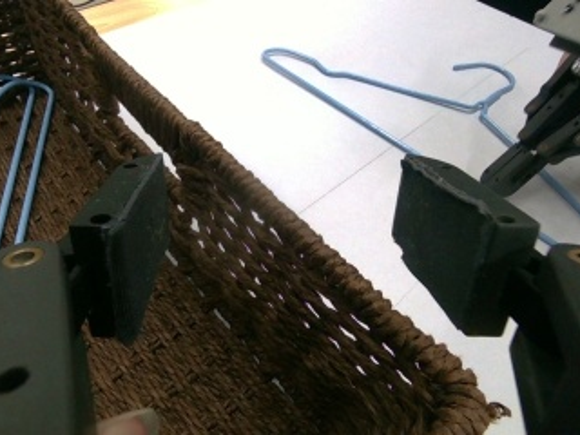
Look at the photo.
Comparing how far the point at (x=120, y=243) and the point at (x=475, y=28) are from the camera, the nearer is the point at (x=120, y=243).
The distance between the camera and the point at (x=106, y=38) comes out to 39.1 cm.
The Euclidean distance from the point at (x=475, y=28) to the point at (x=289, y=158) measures 34.8 cm.
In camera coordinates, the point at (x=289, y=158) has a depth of 32.4 cm.
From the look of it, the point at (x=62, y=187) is 26.8 cm from the camera.
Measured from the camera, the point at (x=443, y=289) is 9.7 cm away.
